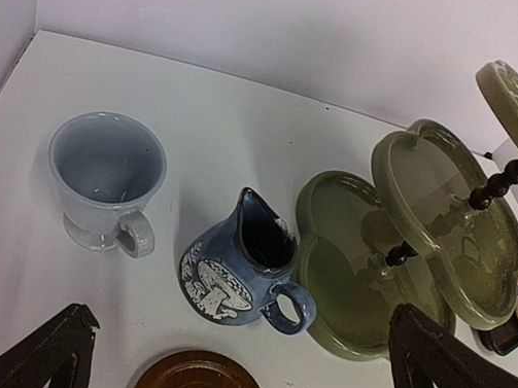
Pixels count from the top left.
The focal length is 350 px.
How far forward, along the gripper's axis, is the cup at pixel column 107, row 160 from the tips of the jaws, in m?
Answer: 0.185 meters forward.
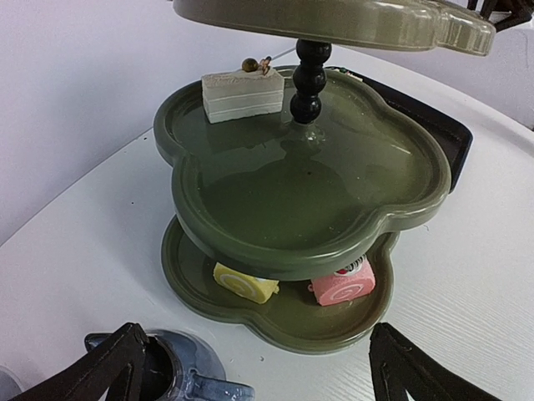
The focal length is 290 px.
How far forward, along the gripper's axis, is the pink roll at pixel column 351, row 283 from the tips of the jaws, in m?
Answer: 0.116 meters forward.
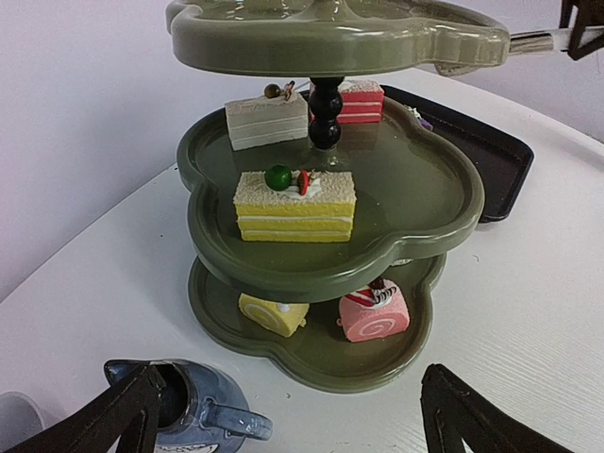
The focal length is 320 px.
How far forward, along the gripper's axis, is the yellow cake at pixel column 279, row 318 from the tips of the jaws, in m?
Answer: 0.139 meters forward.
